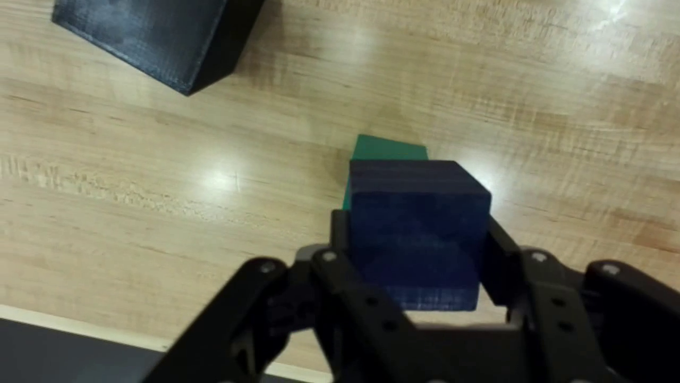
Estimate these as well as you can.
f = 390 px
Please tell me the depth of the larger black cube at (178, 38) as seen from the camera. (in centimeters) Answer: ~17.0 centimetres
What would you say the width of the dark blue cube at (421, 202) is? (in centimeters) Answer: ~4.9 centimetres
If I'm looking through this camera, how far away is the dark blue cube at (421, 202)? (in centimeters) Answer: ~14.0 centimetres
